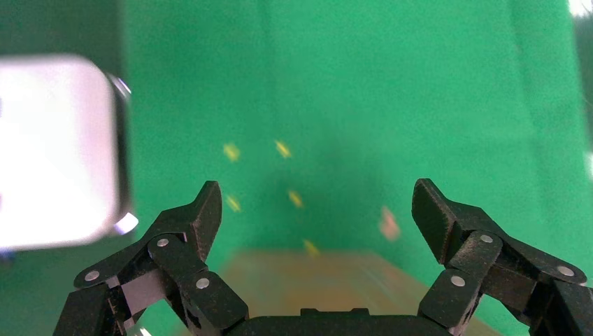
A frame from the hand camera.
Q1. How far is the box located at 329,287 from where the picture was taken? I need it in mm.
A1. Around 344 millimeters

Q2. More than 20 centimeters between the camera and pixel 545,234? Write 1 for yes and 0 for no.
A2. 1

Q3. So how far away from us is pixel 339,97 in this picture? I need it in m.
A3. Around 0.360 meters

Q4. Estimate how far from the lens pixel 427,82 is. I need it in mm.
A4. Around 371 millimeters

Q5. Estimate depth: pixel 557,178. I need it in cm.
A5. Around 36.4 centimeters

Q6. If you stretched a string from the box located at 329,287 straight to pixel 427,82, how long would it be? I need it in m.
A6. Around 0.271 meters

